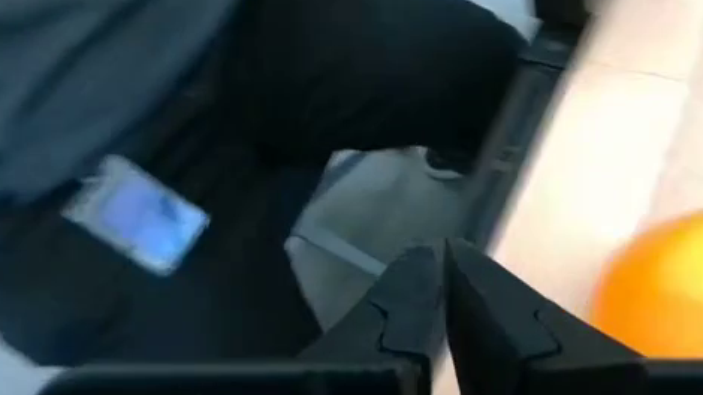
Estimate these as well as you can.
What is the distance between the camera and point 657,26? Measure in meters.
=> 0.189 metres
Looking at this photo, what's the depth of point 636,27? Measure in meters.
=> 0.193 metres
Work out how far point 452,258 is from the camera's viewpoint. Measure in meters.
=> 0.091 metres
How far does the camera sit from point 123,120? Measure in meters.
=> 0.316 metres
